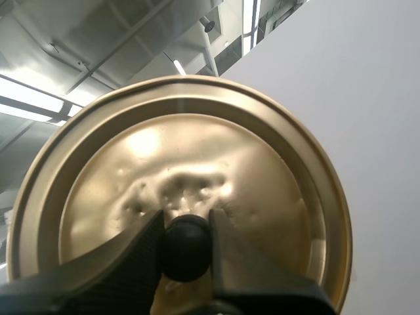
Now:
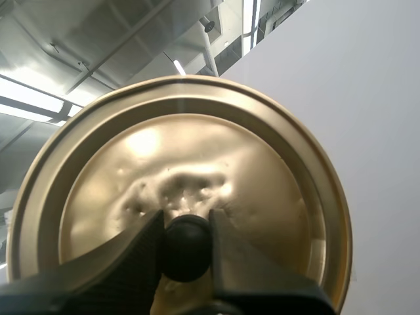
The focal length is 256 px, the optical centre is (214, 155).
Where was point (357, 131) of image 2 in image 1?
[358, 131]
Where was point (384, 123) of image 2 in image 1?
[385, 122]
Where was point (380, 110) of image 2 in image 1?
[381, 110]
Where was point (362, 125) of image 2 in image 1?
[363, 124]
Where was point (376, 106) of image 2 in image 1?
[377, 106]
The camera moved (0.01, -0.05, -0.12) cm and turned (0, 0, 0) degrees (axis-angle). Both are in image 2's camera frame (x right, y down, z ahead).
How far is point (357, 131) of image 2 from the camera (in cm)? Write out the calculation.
Same point in image 1: (358, 131)
Lens distortion: small
With the camera's turn undone = (358, 131) rotated by (0, 0, 0) degrees = (358, 131)
Parallax in x = 358 - 357 = 1 px, too small to triangulate
Estimated depth ≈ 35.2 cm
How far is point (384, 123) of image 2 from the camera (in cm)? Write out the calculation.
Same point in image 1: (385, 122)
Lens distortion: small
With the camera's turn undone = (385, 122) rotated by (0, 0, 0) degrees = (385, 122)
Parallax in x = 385 - 384 = 1 px, too small to triangulate
Estimated depth ≈ 34.0 cm
